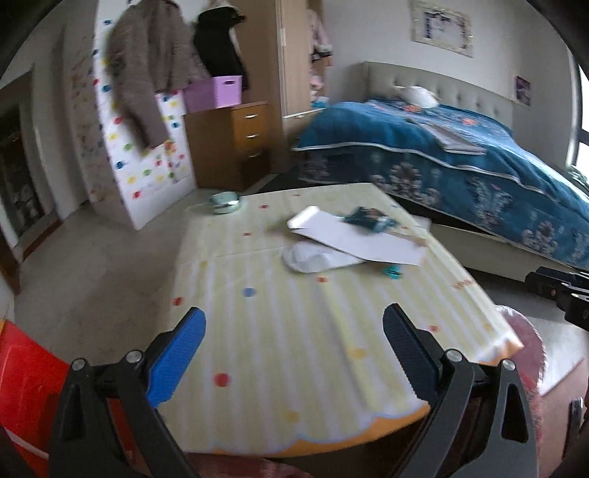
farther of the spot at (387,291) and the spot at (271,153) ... the spot at (271,153)
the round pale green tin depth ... 42.4 centimetres
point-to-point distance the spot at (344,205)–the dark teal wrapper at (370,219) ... 9.7 centimetres
